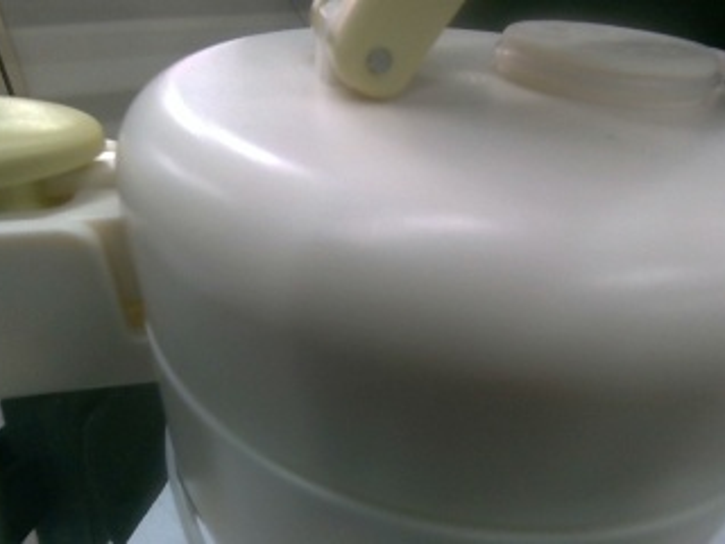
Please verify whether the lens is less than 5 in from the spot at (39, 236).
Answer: yes
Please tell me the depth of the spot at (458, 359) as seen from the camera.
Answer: About 1.6 in.
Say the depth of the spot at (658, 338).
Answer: It's 1.6 in away.
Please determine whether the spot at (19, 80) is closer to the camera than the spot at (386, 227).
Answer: no
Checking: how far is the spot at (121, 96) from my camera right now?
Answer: 49.9 in.
